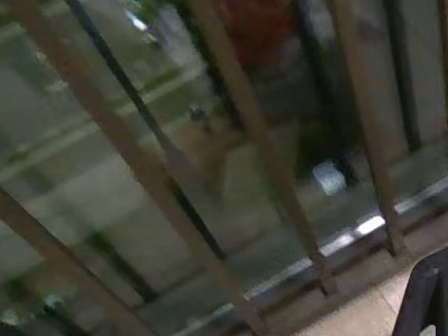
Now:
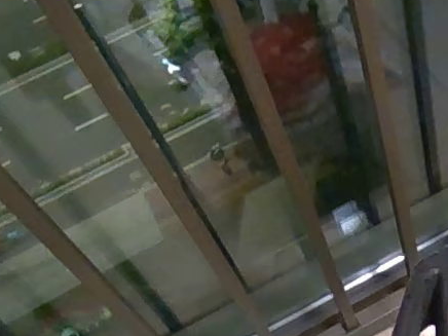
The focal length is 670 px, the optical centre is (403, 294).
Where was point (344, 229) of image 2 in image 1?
[323, 189]
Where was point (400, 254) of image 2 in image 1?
[378, 215]
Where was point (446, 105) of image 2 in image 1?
[423, 58]
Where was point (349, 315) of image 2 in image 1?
[328, 281]
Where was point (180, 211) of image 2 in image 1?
[145, 176]
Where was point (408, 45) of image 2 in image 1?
out of view
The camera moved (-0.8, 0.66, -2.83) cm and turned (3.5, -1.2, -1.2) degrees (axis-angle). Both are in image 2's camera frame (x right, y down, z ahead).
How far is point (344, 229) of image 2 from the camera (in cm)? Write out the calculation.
Match in image 1: (323, 189)
Lens distortion: small
With the camera's turn undone = (323, 189) rotated by (-3.5, 1.2, 1.2) degrees = (340, 229)
Disparity in x = 340 - 344 = -4 px, too small to triangulate
Estimated depth ≈ 98.6 cm
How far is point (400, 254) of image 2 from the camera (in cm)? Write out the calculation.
Match in image 1: (378, 215)
Lens distortion: small
With the camera's turn undone = (378, 215) rotated by (-3.5, 1.2, 1.2) degrees = (393, 256)
Disparity in x = 393 - 400 = -7 px, too small to triangulate
Estimated depth ≈ 109.7 cm
